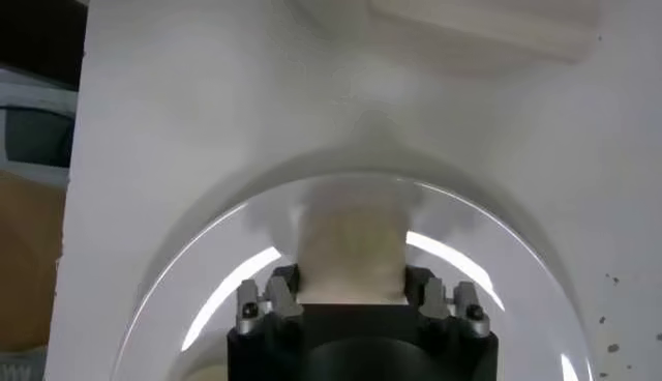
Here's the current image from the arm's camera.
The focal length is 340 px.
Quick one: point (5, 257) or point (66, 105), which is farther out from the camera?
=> Point (5, 257)
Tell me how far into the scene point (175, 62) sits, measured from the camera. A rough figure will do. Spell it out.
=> Nine inches
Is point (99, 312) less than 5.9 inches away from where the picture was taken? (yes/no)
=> No
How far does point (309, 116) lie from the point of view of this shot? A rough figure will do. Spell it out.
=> Nine inches
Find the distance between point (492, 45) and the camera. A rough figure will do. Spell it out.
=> Ten inches
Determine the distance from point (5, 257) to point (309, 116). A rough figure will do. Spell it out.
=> Forty-eight inches
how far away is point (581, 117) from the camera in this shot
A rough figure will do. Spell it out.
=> Ten inches
